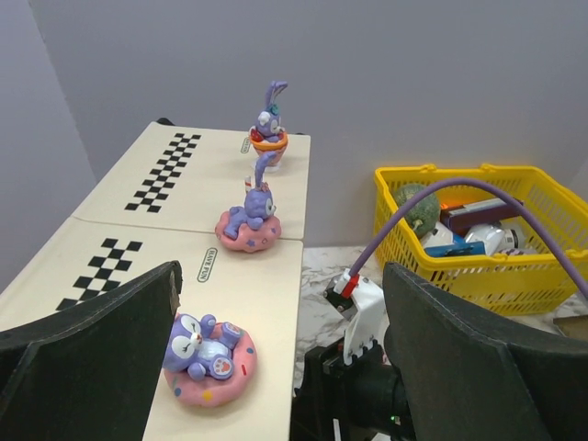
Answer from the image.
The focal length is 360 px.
The horizontal offset in the image from the tool tip to the pink doughnut @ <243, 364> is 3.0 cm left.
